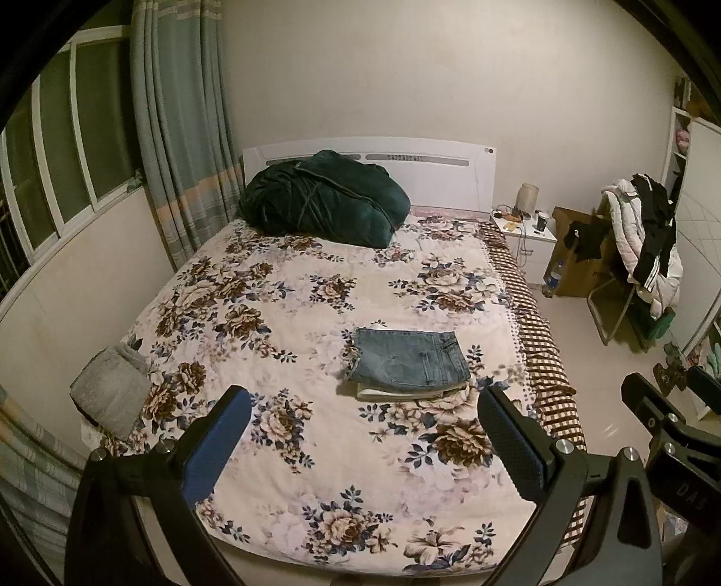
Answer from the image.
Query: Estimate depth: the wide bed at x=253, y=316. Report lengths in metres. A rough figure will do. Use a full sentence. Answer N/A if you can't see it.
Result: In camera coordinates, the wide bed at x=253, y=316 has a depth of 1.0 meters.
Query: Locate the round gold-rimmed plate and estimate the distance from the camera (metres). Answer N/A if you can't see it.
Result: N/A
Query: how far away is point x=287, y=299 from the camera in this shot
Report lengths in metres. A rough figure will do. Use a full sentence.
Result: The camera is separated from point x=287, y=299 by 1.1 meters.
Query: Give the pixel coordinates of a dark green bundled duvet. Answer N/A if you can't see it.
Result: x=322, y=205
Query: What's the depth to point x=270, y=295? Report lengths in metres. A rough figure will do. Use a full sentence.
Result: The estimated depth of point x=270, y=295 from the camera is 1.1 meters.
